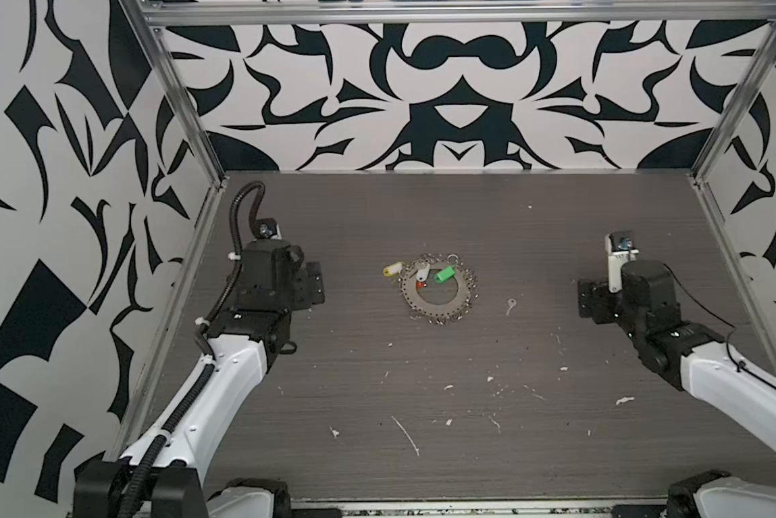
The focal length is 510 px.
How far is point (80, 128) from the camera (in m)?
0.809
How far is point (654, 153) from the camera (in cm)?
124.4
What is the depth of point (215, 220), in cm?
118.6
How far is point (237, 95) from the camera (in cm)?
110.2
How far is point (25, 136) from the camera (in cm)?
70.0
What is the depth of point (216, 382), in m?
0.516
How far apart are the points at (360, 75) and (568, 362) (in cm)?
70.4
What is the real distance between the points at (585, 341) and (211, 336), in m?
0.661
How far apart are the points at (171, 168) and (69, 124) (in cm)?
30.1
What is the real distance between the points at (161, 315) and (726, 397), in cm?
100.4
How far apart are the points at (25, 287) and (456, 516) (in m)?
0.697
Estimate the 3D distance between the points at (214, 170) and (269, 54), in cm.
35.6
